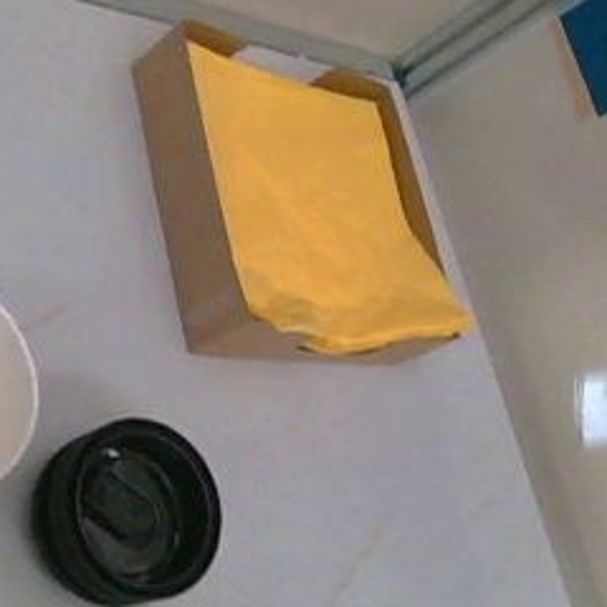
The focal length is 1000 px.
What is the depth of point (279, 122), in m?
0.677
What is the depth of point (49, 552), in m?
0.472
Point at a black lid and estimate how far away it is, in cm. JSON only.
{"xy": [127, 507], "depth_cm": 49.5}
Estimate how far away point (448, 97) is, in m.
0.927
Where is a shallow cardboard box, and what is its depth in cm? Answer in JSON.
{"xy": [218, 324], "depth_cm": 58.7}
